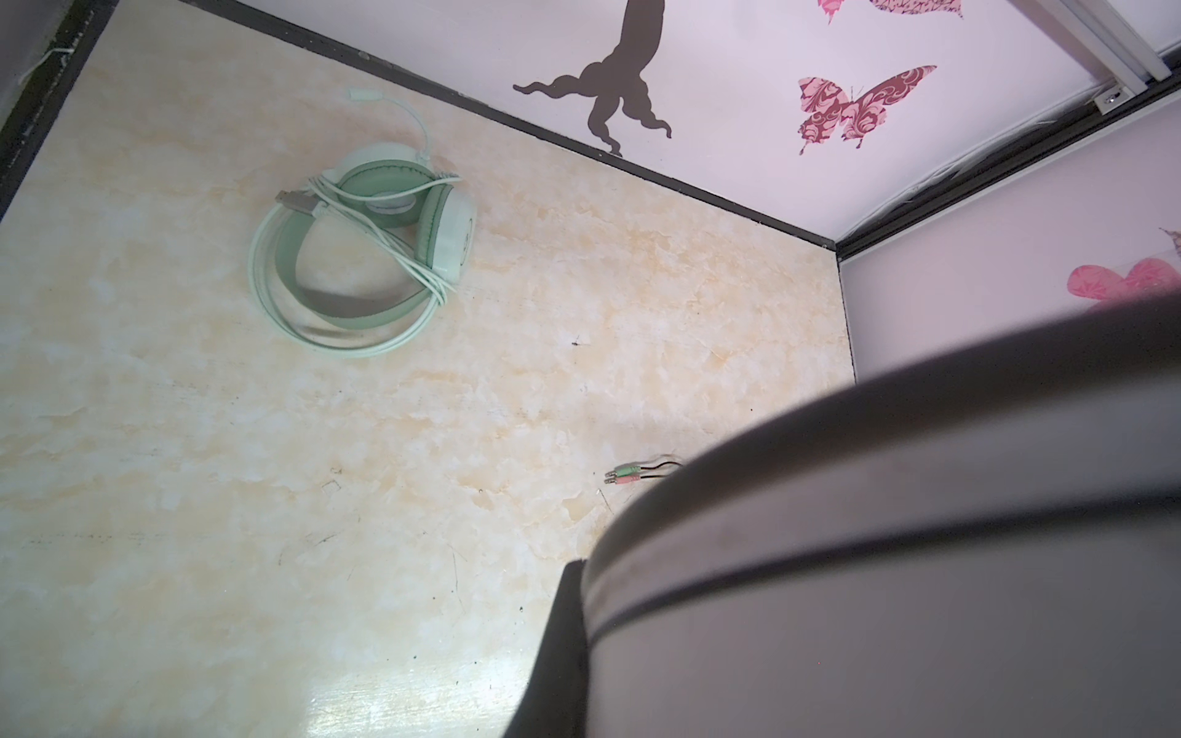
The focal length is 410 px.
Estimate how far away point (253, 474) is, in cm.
38.2
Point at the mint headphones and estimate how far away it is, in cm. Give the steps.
Position in the image: (383, 190)
Endpoints: (299, 341), (429, 148)
Apparent size = √((429 - 299)² + (341 - 148)²) = 233 px
Physical size ≈ 23.0 cm
Distance = focal length × physical size / apparent size = 410 × 23.0 / 233 = 40.5 cm
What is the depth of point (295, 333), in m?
0.422
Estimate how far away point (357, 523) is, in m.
0.405
